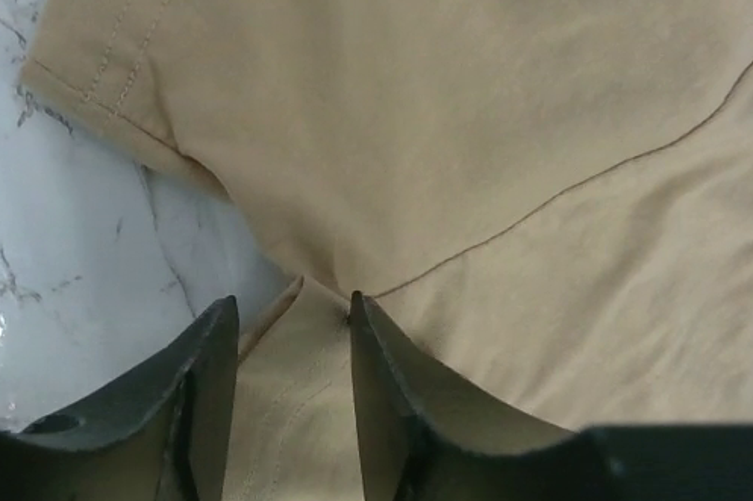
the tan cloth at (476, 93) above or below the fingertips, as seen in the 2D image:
Above.
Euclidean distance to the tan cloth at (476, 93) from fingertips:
8.0 cm.
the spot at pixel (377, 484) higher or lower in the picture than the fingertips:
Lower.
